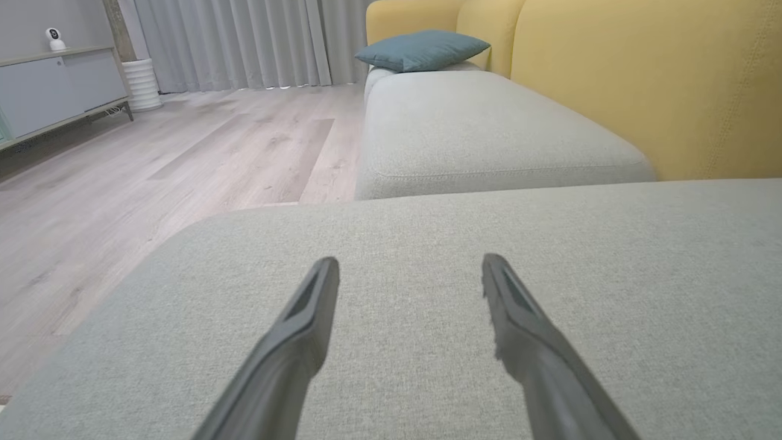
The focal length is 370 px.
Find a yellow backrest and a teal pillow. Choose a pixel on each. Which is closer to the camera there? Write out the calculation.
Yellow backrest: pixel (715, 50), depth ≈ 56.5 cm
Teal pillow: pixel (426, 50), depth ≈ 157.9 cm
Comparison: 56.5 < 157.9
Answer: yellow backrest
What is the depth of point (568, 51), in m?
1.038
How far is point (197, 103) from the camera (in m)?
2.957
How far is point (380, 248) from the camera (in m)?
0.354
